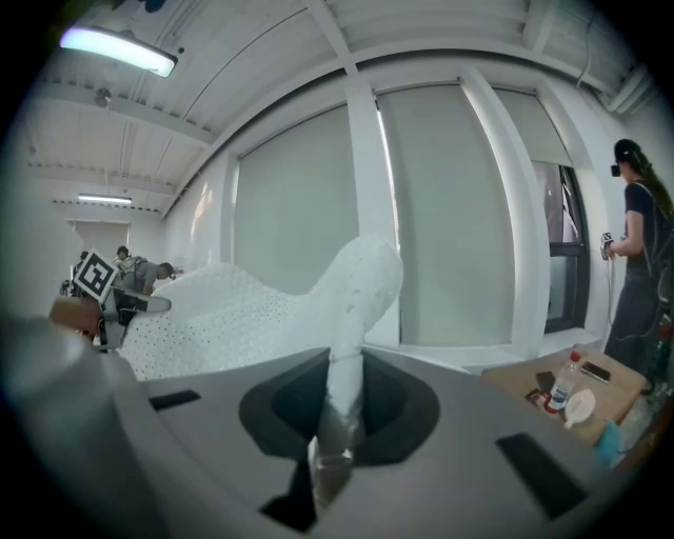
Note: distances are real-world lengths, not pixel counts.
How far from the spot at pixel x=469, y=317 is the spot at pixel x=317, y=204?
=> approx. 136.8cm
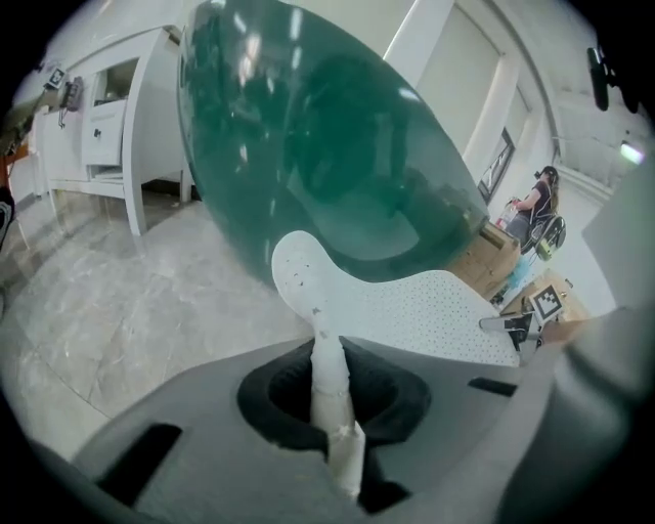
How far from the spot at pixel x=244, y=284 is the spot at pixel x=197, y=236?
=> approx. 33.1cm
